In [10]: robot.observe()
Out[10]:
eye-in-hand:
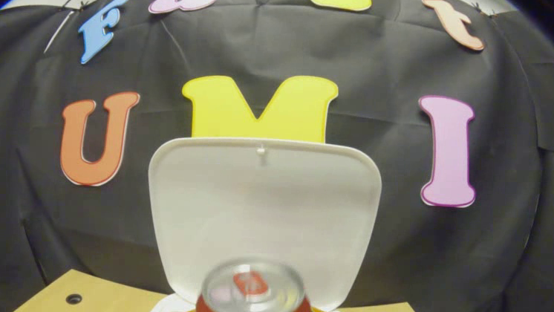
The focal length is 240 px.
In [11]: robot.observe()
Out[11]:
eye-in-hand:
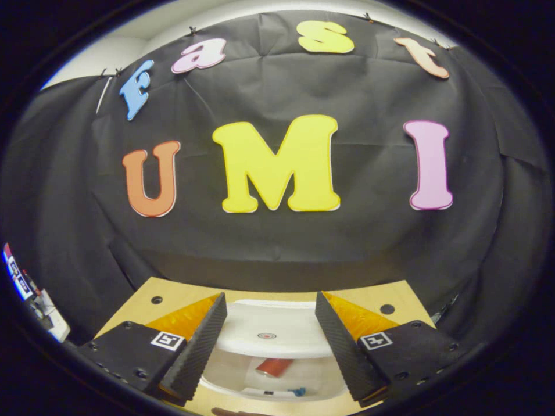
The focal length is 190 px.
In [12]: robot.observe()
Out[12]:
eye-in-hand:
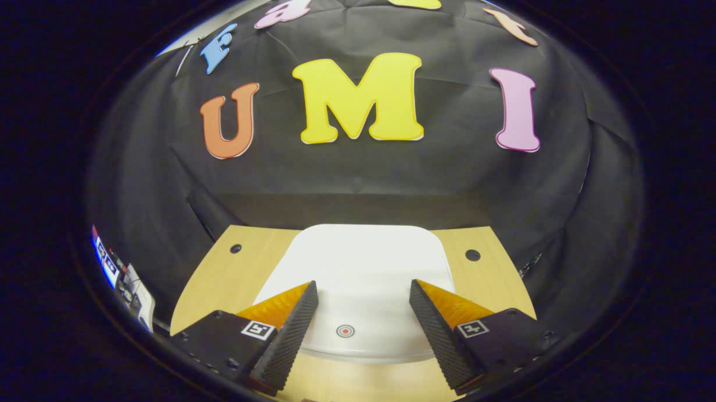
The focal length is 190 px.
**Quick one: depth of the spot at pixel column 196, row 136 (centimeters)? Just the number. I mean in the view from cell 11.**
51.1

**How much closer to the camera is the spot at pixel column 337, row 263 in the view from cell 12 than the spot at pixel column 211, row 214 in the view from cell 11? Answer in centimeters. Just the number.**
36.2

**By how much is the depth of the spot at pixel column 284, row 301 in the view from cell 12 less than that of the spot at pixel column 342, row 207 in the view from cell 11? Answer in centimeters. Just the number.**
39.8

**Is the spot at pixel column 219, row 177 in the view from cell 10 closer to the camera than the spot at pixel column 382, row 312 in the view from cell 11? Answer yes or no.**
Yes.

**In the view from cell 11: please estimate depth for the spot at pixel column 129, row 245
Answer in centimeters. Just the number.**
64.6

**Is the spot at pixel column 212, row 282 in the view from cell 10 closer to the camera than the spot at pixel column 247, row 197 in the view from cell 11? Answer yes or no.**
Yes.

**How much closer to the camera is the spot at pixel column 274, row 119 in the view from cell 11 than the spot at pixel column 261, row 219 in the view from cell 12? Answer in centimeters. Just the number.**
22.9

